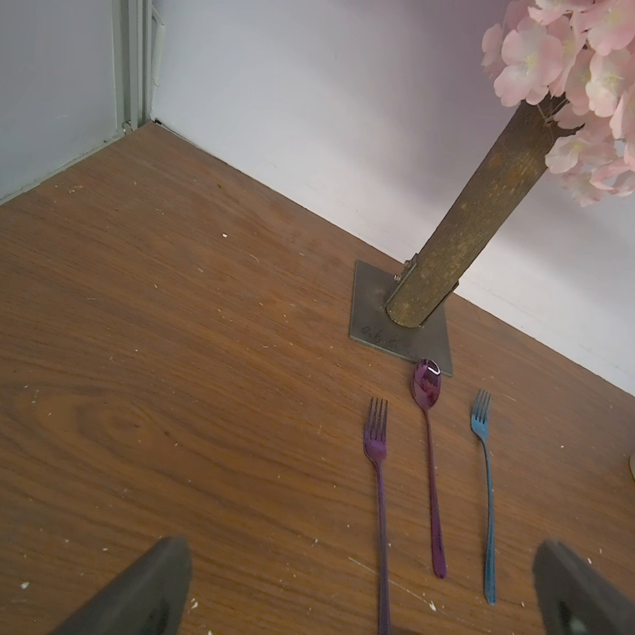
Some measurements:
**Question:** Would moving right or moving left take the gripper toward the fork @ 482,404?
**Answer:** right

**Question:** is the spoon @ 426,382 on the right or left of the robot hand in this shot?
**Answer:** right

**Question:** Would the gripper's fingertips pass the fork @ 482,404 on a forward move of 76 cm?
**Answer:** Yes

